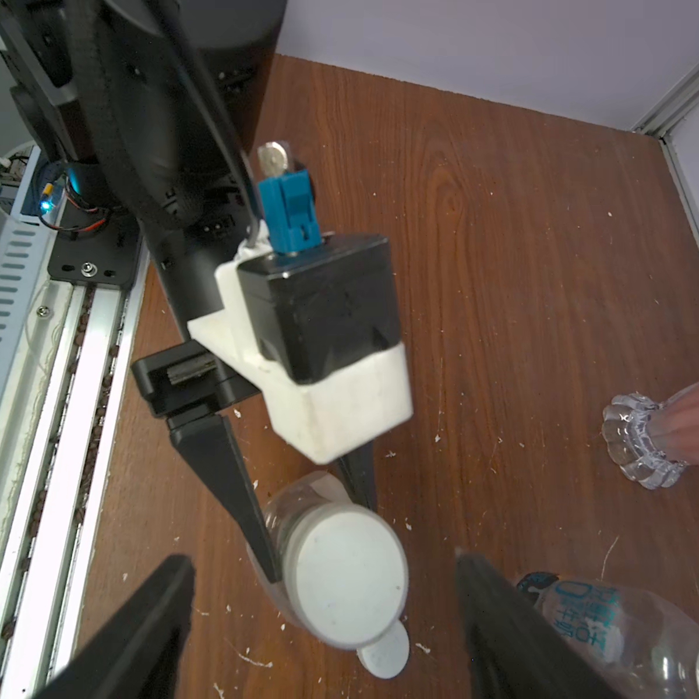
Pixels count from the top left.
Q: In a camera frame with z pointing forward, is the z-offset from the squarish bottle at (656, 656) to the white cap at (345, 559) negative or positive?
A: negative
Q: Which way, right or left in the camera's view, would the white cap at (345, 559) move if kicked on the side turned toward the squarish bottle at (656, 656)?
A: left
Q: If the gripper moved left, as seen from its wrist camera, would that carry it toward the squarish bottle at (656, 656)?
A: no
